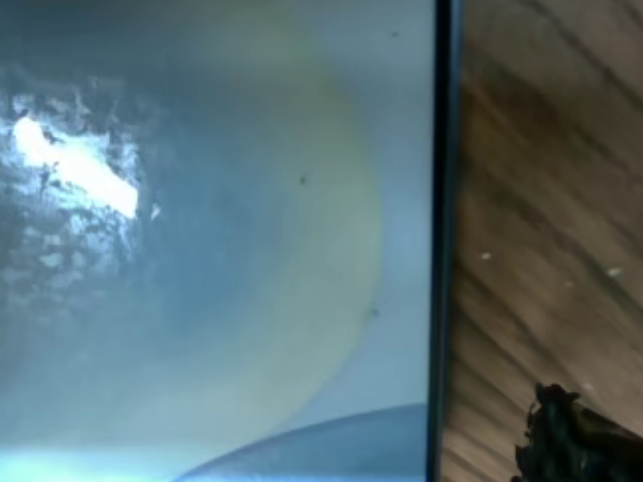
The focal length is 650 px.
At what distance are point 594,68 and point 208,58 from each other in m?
0.045

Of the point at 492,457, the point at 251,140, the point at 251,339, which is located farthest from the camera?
the point at 492,457

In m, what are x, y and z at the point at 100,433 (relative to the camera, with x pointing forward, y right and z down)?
(0.108, -0.038, 0.033)

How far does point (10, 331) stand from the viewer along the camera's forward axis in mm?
92

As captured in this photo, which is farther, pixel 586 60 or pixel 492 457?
pixel 492 457

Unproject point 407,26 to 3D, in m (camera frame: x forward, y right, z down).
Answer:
(0.072, 0.009, -0.024)

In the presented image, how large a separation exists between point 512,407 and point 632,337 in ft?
0.075

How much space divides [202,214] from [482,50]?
0.129ft

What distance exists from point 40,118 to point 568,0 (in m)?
0.061

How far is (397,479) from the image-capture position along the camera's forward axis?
0.125 m

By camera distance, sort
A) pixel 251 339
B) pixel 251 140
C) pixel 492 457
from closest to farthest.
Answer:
pixel 251 140 < pixel 251 339 < pixel 492 457

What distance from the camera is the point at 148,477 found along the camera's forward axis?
11.7 cm

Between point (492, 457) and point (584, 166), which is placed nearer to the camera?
point (584, 166)

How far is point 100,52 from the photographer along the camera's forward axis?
6.8cm

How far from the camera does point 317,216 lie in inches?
3.40

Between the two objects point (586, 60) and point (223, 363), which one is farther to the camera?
point (223, 363)

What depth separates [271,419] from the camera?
0.361ft

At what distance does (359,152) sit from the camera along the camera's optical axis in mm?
81

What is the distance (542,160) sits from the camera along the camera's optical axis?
0.284ft

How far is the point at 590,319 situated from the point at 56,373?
8.3cm

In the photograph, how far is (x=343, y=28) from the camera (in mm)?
71

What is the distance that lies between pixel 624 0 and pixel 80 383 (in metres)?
0.090

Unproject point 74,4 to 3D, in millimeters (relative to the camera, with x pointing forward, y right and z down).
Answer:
(65, -26, -25)
